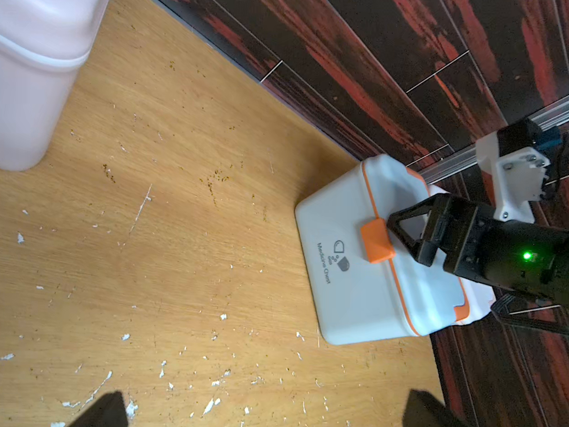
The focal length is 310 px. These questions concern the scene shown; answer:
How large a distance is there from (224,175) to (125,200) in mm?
141

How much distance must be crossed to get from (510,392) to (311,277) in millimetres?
481

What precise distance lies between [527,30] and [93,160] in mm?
667

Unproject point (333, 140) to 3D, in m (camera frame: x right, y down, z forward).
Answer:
(0.106, -0.151, 0.714)

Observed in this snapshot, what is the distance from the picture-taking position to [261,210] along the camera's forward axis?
0.44 m

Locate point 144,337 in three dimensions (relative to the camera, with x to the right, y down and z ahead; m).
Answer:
(-0.125, 0.103, 0.256)

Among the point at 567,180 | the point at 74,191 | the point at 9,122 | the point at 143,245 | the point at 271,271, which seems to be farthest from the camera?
the point at 567,180

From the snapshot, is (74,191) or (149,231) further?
(149,231)

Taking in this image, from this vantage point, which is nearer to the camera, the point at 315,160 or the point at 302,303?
the point at 302,303

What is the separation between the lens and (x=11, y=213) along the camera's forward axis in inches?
8.61

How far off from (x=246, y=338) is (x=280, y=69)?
428mm

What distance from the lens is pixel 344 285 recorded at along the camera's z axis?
0.41 meters

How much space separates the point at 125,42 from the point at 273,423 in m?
0.45

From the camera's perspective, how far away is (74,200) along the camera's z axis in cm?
25.6

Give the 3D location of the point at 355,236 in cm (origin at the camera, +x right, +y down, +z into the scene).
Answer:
(9.2, 3.0, 41.1)

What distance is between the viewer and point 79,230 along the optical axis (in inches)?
9.84

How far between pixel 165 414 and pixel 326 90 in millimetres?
550

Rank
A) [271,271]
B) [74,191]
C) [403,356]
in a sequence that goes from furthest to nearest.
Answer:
[403,356]
[271,271]
[74,191]

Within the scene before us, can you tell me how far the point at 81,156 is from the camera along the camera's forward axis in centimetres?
27.5

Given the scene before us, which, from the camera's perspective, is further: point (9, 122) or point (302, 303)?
point (302, 303)

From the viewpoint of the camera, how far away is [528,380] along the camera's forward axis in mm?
593

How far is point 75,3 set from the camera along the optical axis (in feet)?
0.48

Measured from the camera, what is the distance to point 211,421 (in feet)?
0.89
